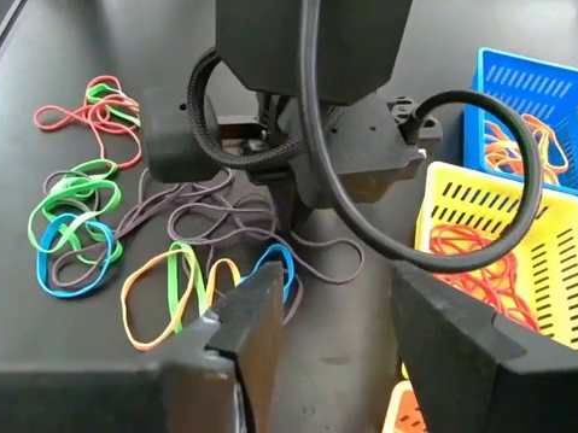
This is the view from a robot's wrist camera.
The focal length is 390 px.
**Question:** What's the distance from my viewpoint to pixel (71,333)? Reply in plain English.
**Answer:** I'd estimate 254 millimeters.

**Question:** Which is the more distant of pixel (409,161) and pixel (315,28)? Reply in plain English.
**Answer:** Pixel (409,161) is the farther one.

**Question:** Pixel (174,287) is how far from the camera? Reply in plain English.
**Answer:** 271 millimeters.

**Question:** Pixel (466,346) or pixel (564,58): which one is nearer the camera? Reply in plain English.
**Answer:** Pixel (466,346) is nearer the lens.

